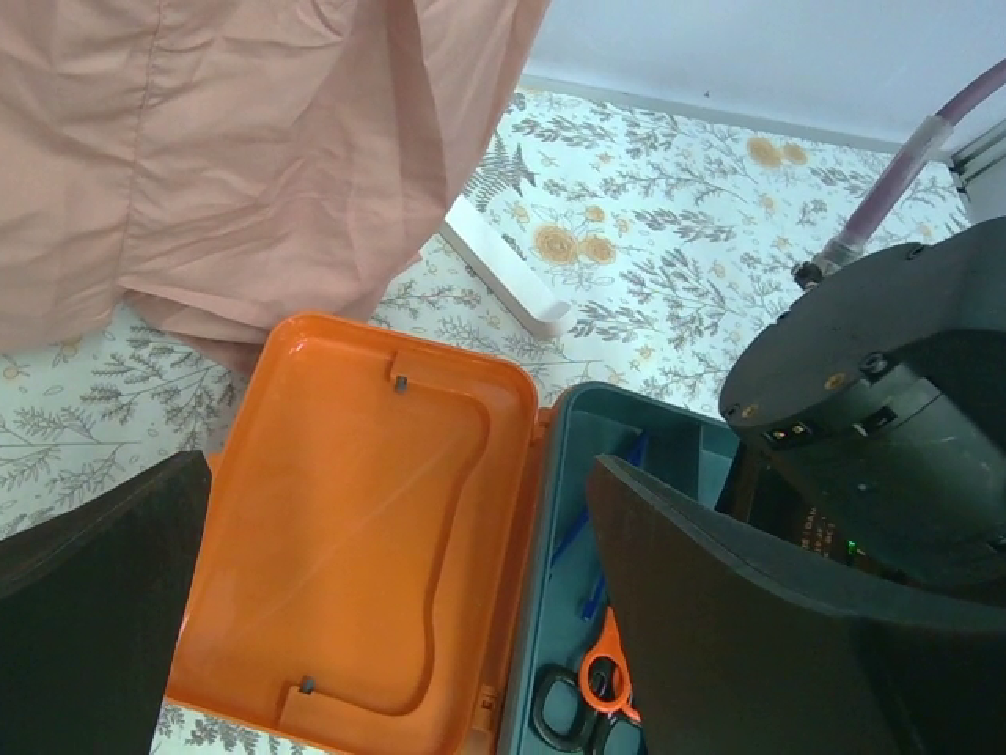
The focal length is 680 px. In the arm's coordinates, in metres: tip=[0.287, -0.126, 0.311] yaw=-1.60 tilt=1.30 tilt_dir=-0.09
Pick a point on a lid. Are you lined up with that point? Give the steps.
Lid: pixel (354, 606)
Where the gripper would land, going straight down: (302, 593)
Gap right in the picture ≈ 0.026 m
Gap up in the picture ≈ -0.006 m
Picture right, in the arm's axes = (cos(yaw), sin(yaw)) = (cos(-1.60), sin(-1.60)) = (-0.029, -1.000)
Picture up, in the arm's axes = (-sin(yaw), cos(yaw)) = (1.000, -0.029)
Move = gap right · picture right + gap up · picture up = 0.026 · (-0.029, -1.000) + (-0.006) · (1.000, -0.029) = (-0.007, -0.026) m
Goal = tip + move = (0.287, -0.126) + (-0.007, -0.026) = (0.280, -0.152) m
Length of the move = √((-0.007)² + (-0.026)²) = 0.027 m
Lined up (within 0.02 m)? 0.027 ≥ 0.02, so no
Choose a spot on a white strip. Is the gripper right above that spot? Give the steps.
White strip: pixel (538, 307)
Where the gripper would land, going straight down: (302, 593)
Gap right in the picture ≈ 0.171 m
Gap up in the picture ≈ 0.225 m
Picture right, in the arm's axes = (cos(yaw), sin(yaw)) = (cos(-1.60), sin(-1.60)) = (-0.029, -1.000)
Picture up, in the arm's axes = (-sin(yaw), cos(yaw)) = (1.000, -0.029)
Move = gap right · picture right + gap up · picture up = 0.171 · (-0.029, -1.000) + 0.225 · (1.000, -0.029) = (0.220, -0.178) m
Goal = tip + move = (0.287, -0.126) + (0.220, -0.178) = (0.507, -0.304) m
Length of the move = √(0.220² + (-0.178)²) = 0.283 m
Lined up (within 0.02 m)? 0.283 ≥ 0.02, so no
